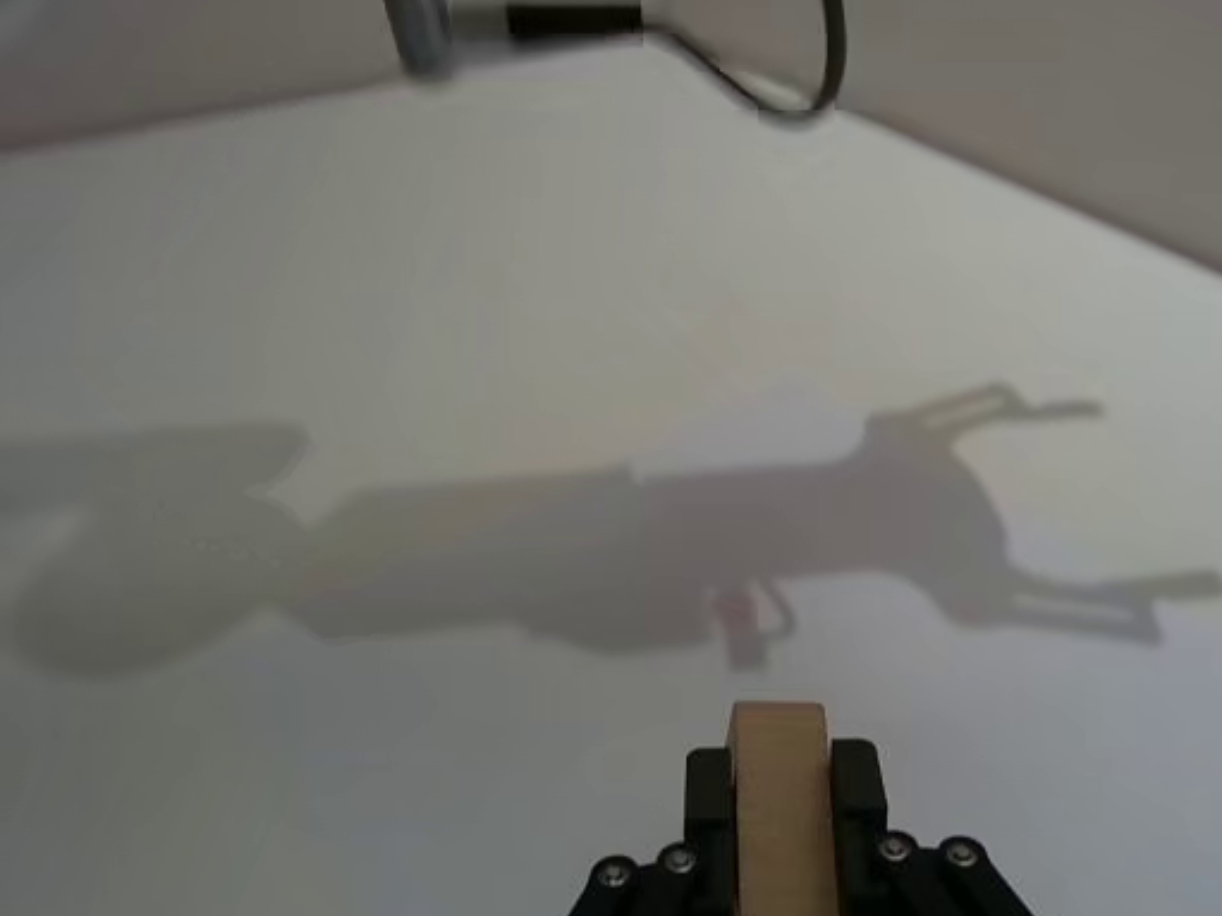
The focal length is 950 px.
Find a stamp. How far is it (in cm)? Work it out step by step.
Location: (780, 835)
Edge pixels: (737, 835), (830, 831)
Size in the image = √((830 − 737)² + (835 − 831)²) = 93 px
True size ≈ 1.6 cm
Depth = focal length × true size ÷ size in the image = 950 × 1.6 ÷ 93 = 16.3 cm
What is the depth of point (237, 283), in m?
0.409
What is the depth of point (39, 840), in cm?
21.4
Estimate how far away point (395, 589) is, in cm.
27.4
